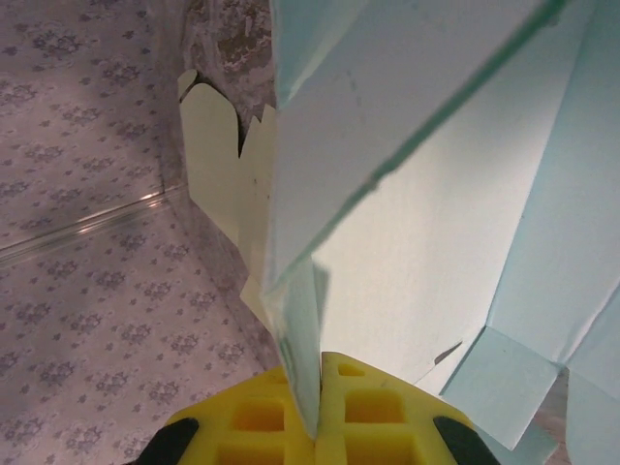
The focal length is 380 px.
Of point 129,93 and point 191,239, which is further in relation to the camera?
point 191,239

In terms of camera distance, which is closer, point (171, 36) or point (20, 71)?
point (171, 36)

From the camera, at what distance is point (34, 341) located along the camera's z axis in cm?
63.1

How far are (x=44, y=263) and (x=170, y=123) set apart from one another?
0.391 m

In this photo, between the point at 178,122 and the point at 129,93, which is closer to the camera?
the point at 178,122

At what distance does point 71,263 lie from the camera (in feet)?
2.309

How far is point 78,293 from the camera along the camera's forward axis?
2.244 ft

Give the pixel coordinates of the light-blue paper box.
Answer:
(417, 194)

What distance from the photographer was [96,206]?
28.74 inches

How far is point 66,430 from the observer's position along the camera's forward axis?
587mm

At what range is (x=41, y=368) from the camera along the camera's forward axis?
616mm

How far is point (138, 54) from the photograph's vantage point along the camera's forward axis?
51.1cm

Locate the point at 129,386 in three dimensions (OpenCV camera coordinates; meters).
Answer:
(-0.310, 0.260, 0.638)

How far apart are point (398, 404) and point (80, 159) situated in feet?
2.240

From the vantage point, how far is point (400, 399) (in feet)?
0.228

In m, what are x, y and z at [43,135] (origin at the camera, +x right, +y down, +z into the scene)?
(-0.382, -0.139, 0.533)

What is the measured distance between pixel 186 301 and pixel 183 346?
8.5 centimetres

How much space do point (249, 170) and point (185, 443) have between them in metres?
0.306
